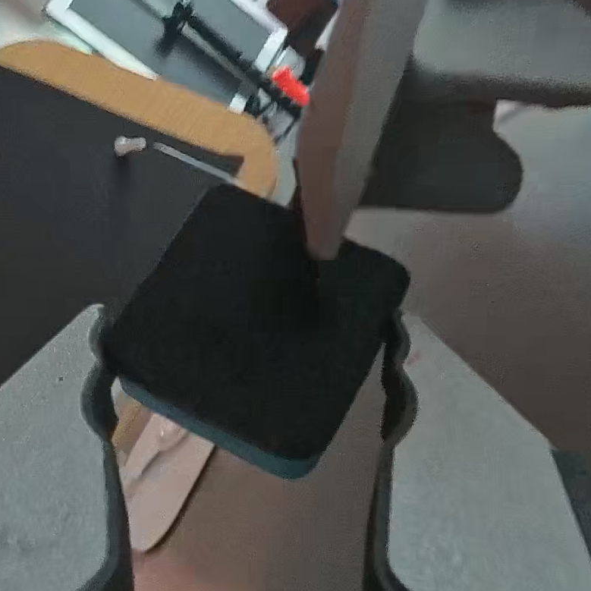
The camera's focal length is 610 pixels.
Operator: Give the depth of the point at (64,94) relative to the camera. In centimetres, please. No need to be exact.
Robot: 44 cm
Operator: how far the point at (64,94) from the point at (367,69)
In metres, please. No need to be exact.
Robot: 0.37 m
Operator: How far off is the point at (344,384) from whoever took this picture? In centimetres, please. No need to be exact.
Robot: 12 cm
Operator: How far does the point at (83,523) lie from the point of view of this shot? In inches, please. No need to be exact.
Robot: 3 in
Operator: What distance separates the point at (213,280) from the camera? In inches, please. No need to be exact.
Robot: 5 in
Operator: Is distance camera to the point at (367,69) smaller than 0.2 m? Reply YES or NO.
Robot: YES
